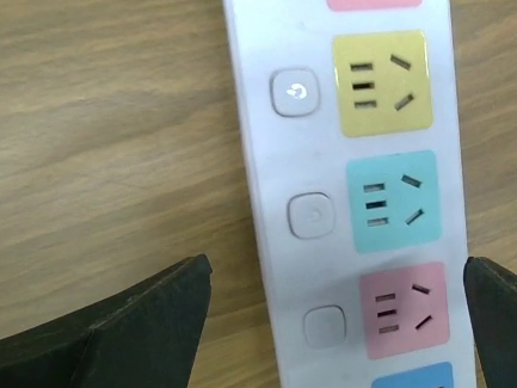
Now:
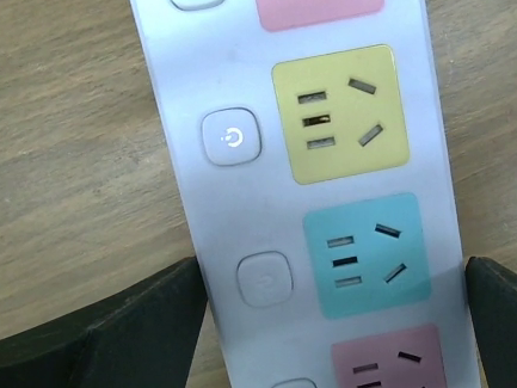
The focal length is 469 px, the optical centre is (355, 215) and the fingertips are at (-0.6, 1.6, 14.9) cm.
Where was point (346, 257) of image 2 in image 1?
[377, 201]
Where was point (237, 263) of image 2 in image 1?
[288, 200]
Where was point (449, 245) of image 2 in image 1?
[456, 196]
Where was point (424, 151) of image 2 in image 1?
[443, 118]
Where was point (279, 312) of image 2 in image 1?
[324, 243]
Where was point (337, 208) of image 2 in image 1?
[373, 159]
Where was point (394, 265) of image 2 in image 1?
[414, 210]
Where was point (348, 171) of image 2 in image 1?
[384, 129]
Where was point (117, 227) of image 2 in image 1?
[161, 173]
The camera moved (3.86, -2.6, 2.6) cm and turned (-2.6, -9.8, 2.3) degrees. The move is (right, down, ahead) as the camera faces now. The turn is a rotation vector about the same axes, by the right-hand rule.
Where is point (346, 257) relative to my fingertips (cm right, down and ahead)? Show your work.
In image 1: (377, 201)
Lens distortion: small
Without the rotation = (377, 201) rotated by (2.6, 9.8, -2.3) degrees = (458, 177)
Disparity in x = 458 - 346 = 112 px
Pixels from centre = 458 - 355 = 103 px
Depth = (focal length × move right - pixels from centre × move ahead) / disparity = (469 × 3.86 - 103 × 2.6) / 112 = (1810.34 - 267.8) / 112 = 1542.54 / 112 = 13.8 cm
Right of the camera = (x - centre x) × depth / focal length = (346 - 355) × 13.8 / 469 = -0.3 cm
Down from the camera = (y - centre y) × depth / focal length = (257 - 215) × 13.8 / 469 = 1.2 cm
From the fingertips = (right, down, depth) - fingertips = (-0.3, 1.2, 13.8) - (-0.6, 1.6, 14.9) = (0.3, -0.4, -1.1) cm
Would the fingertips close on that exact spot? maybe
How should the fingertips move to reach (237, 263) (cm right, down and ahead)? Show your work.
In image 1: (288, 200)
Lens distortion: small
Without the rotation = (288, 200) rotated by (2.6, 9.8, -2.3) degrees = (368, 180)
Disparity in x = 368 - 237 = 131 px
Pixels from centre = 368 - 355 = 13 px
Depth = (focal length × move right - pixels from centre × move ahead) / disparity = (469 × 3.86 - 13 × 2.6) / 131 = (1810.34 - 33.8) / 131 = 1776.54 / 131 = 13.6 cm
Right of the camera = (x - centre x) × depth / focal length = (237 - 355) × 13.6 / 469 = -3.4 cm
Down from the camera = (y - centre y) × depth / focal length = (263 - 215) × 13.6 / 469 = 1.4 cm
From the fingertips = (right, down, depth) - fingertips = (-3.4, 1.4, 13.6) - (-0.6, 1.6, 14.9) = (-2.8, -0.2, -1.3) cm
Would the fingertips close on that exact spot? maybe
